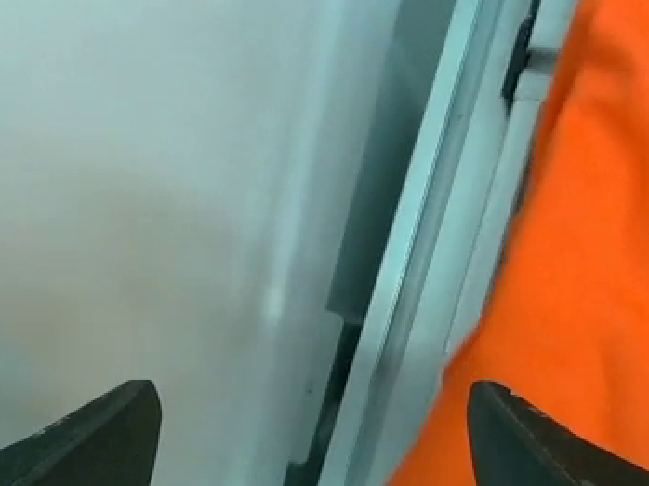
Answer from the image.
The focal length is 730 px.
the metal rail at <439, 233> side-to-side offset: Right 4 cm.
